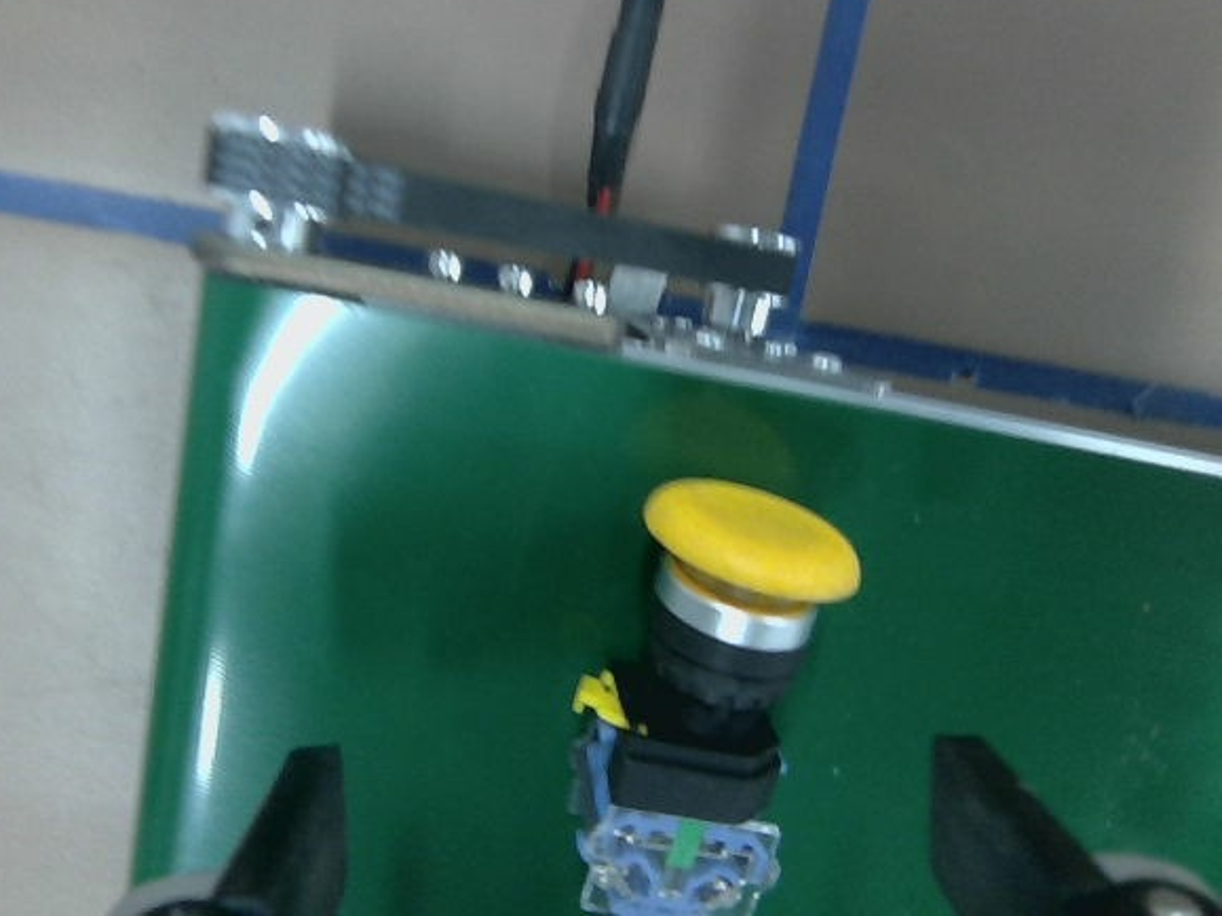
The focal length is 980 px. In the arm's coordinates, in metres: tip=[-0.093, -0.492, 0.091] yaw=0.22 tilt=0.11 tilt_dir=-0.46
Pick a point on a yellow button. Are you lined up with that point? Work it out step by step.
Yellow button: at (746, 537)
Spot straight below the gripper: (605, 686)
Gap right in the picture ~ 0.025 m
Gap up in the picture ~ 0.030 m
Picture right, in the arm's axes = (cos(yaw), sin(yaw)) = (cos(0.22), sin(0.22)) = (0.976, 0.218)
Picture up, in the arm's axes = (-sin(yaw), cos(yaw)) = (-0.218, 0.976)
Move = gap right * picture right + gap up * picture up = 0.025 * (0.976, 0.218) + 0.030 * (-0.218, 0.976) = (0.018, 0.035) m
Target = tip + move = (-0.093, -0.492) + (0.018, 0.035) = (-0.075, -0.457) m
Distance to move = sqrt(0.018**2 + 0.035**2) = 0.039 m
Lined up (within 0.02 m)? 0.039 >= 0.02, so no
